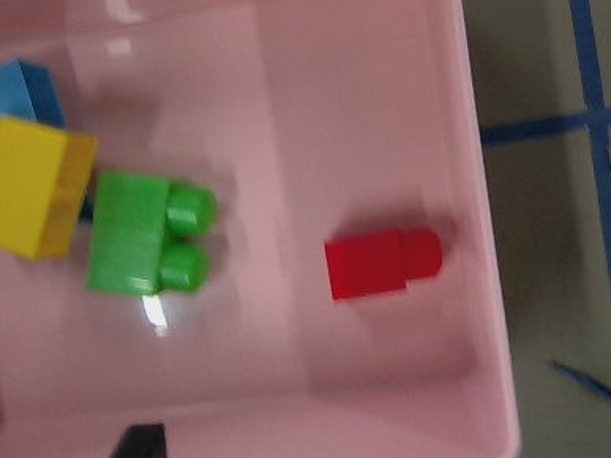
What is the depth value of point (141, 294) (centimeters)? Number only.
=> 38.4
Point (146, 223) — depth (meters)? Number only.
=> 0.381
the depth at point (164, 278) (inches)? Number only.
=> 15.1
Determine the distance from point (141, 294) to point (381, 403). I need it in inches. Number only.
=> 5.3
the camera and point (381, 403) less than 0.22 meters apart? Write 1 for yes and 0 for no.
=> 0
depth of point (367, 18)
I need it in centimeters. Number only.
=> 39.1
